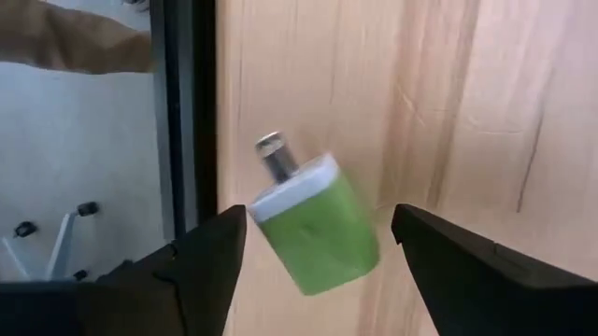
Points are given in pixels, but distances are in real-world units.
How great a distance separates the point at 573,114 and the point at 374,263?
3.29 inches

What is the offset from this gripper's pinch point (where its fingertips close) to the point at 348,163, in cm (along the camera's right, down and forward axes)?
(1.0, -1.9, 1.3)

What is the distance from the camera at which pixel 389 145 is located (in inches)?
4.58

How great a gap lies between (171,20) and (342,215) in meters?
0.106

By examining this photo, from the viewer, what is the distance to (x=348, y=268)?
0.361 feet

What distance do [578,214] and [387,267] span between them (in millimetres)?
70

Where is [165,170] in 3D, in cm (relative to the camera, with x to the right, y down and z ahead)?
(-6.4, 0.2, 14.6)

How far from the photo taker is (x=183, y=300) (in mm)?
60

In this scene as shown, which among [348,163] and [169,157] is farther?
[169,157]

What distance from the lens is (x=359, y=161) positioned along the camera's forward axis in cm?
12.1

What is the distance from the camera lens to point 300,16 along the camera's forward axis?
0.372 ft

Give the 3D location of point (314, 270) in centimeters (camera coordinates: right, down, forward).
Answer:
(0.6, 3.8, 11.1)

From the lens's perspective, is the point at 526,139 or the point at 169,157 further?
the point at 169,157

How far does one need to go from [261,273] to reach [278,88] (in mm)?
87

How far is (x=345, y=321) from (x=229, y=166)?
89 mm

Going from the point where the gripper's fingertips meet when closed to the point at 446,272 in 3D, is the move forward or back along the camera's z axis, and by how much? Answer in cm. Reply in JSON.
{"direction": "back", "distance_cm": 3.0}

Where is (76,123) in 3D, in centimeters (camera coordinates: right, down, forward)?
(-87.0, -16.6, 118.1)

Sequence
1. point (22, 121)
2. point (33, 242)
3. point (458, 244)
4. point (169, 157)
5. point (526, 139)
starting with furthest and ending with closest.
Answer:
point (33, 242)
point (22, 121)
point (169, 157)
point (526, 139)
point (458, 244)

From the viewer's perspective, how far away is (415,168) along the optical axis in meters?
0.116

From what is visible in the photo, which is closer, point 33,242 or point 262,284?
point 262,284

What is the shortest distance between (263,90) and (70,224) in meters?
1.494

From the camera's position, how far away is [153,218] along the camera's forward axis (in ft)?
3.923

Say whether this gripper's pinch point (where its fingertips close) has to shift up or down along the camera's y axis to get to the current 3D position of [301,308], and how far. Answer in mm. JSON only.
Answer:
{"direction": "down", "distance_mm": 50}

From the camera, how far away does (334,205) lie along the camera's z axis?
10.5 centimetres

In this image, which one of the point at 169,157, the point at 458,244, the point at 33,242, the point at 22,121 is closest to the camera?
the point at 458,244

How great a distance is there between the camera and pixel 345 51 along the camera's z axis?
0.112 meters

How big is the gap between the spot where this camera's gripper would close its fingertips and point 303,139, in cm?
3.4
